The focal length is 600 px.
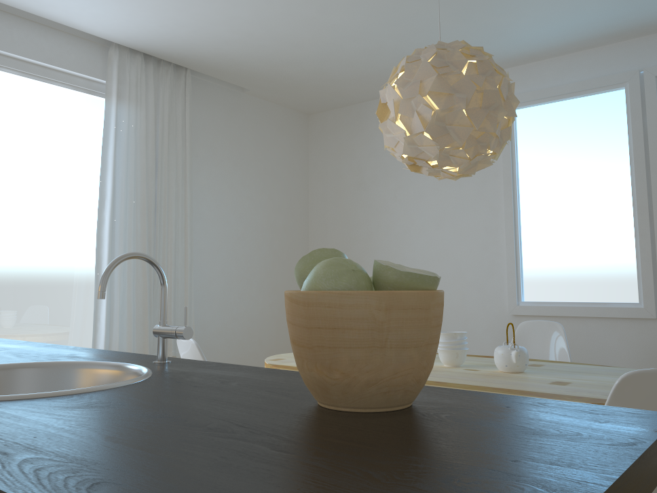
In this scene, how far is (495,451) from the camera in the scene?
55 cm

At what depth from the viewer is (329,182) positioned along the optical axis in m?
5.40

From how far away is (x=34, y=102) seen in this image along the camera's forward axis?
3.66 metres

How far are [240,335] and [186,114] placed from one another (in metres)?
1.76

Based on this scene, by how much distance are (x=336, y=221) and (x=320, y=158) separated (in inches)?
24.6

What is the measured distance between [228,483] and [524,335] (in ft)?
11.0

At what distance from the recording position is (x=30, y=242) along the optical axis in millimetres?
3613

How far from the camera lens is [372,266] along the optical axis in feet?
16.6

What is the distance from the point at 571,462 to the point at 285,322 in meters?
4.76

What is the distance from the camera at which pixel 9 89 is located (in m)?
3.54

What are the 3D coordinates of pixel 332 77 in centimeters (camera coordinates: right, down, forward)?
(3, -130, 458)

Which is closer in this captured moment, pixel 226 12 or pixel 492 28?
pixel 226 12

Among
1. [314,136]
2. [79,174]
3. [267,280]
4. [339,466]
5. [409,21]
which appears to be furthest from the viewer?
[314,136]

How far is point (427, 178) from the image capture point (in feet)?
15.7

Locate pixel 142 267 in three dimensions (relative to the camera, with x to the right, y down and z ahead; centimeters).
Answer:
(-124, 14, 399)

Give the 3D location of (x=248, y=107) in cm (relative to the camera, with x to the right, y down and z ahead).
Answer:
(-67, -116, 497)

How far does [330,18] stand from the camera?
140 inches

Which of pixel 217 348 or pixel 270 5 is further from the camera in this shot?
pixel 217 348

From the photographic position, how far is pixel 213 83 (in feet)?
15.4

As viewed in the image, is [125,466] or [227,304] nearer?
[125,466]

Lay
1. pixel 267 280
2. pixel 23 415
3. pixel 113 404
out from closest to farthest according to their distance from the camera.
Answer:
pixel 23 415 → pixel 113 404 → pixel 267 280

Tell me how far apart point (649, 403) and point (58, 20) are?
3.64m

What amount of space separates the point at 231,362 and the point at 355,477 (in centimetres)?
438
